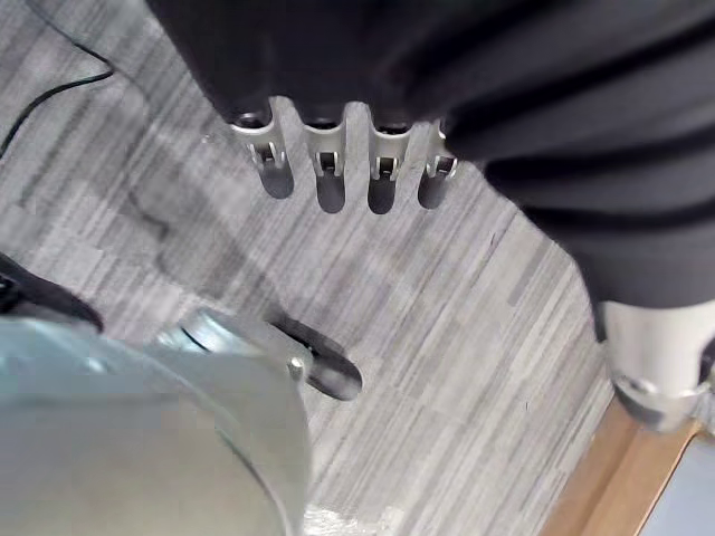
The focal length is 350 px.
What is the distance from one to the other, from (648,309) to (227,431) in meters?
0.195

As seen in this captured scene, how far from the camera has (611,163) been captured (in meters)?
0.062

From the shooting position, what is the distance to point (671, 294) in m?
0.081

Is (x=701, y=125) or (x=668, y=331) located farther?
(x=668, y=331)

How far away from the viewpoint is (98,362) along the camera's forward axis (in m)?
0.172

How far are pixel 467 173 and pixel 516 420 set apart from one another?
57.2 cm

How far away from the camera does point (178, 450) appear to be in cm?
15.9

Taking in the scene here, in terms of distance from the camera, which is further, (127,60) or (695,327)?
(127,60)

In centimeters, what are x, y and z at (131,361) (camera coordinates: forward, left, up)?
(18.9, 12.7, -4.0)

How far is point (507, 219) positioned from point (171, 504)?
0.703 metres

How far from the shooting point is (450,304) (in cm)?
68.6

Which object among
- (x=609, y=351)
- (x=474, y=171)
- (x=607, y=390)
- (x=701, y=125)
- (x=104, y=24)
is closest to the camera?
(x=701, y=125)

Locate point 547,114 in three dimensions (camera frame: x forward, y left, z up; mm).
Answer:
(47, -25, 23)

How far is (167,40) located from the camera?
0.479 m

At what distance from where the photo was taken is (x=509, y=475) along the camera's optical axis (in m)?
0.837

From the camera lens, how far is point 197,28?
0.179 ft

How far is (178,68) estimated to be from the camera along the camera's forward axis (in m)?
0.488

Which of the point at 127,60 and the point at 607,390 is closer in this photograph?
the point at 127,60

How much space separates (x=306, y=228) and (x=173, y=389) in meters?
0.407

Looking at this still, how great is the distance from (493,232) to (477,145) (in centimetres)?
68.0

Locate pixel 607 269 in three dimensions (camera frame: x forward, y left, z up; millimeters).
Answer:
(83, -58, 4)

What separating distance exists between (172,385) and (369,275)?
44.6 centimetres

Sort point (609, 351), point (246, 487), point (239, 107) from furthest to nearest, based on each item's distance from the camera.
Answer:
point (246, 487) > point (609, 351) > point (239, 107)
